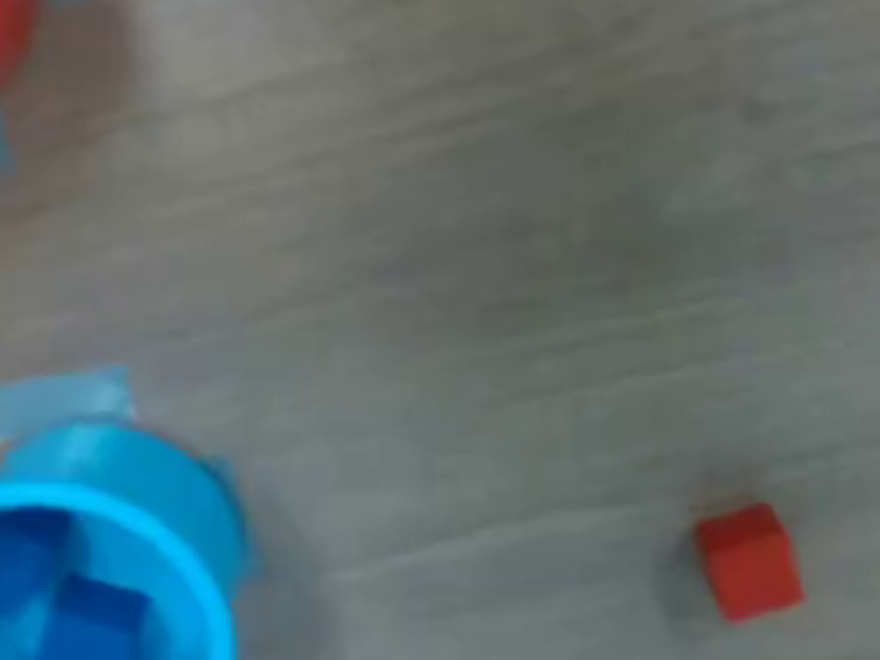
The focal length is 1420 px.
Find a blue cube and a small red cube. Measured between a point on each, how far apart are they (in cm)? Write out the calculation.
Blue cube: pixel (92, 637), depth ≈ 42.7 cm
Small red cube: pixel (750, 567), depth ≈ 44.0 cm
Difference in the image plane ≈ 19.9 cm
Depth difference = 44.0 − 42.7 = 1.3 cm
Total distance = √(difference in the image plane² + depth difference²) = √(19.9² + 1.3²) = 19.9 cm
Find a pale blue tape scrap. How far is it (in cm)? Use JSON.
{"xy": [19, 409], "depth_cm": 43.7}
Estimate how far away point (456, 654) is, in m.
0.47
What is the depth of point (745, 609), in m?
0.44
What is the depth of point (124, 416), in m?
0.44
